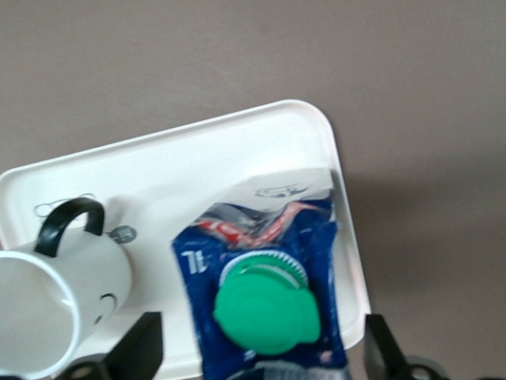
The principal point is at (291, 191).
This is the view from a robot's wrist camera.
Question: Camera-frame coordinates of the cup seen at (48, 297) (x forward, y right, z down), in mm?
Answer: (329, -219, 95)

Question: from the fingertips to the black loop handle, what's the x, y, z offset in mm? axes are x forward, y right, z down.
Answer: (103, -160, -37)

